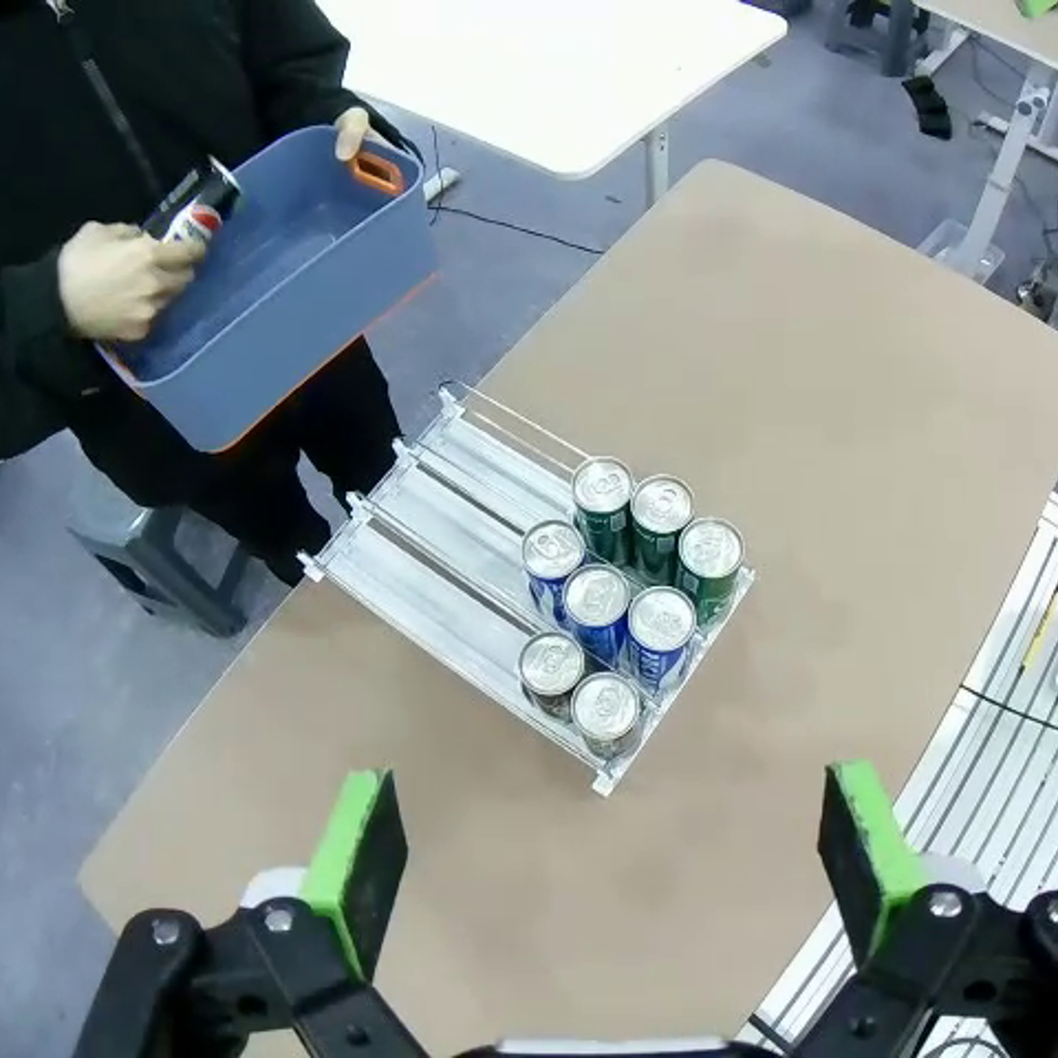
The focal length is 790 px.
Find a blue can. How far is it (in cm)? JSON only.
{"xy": [598, 589], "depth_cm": 60.5}
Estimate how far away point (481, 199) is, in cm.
224.1
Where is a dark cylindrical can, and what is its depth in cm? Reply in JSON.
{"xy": [549, 662], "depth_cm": 60.1}
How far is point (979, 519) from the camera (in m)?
0.772
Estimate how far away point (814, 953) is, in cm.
71.6
